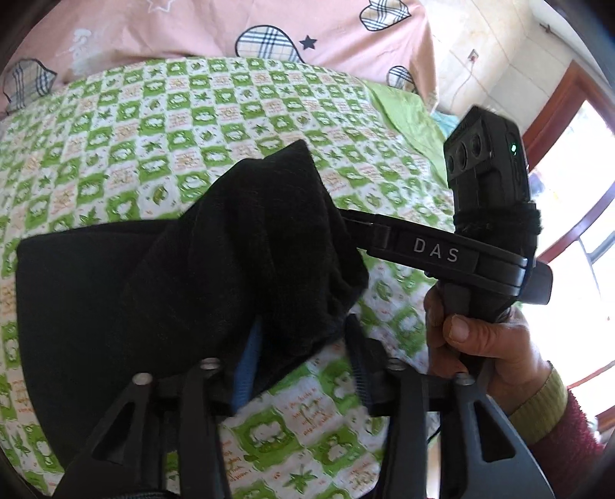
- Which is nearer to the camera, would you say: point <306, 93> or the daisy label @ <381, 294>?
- Daisy label not visible.
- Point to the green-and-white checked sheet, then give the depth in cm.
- <184, 127>, 26.6 cm
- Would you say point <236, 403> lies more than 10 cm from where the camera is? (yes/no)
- No.
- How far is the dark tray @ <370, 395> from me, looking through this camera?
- Dark tray not found.
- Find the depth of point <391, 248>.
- 10.7 cm.
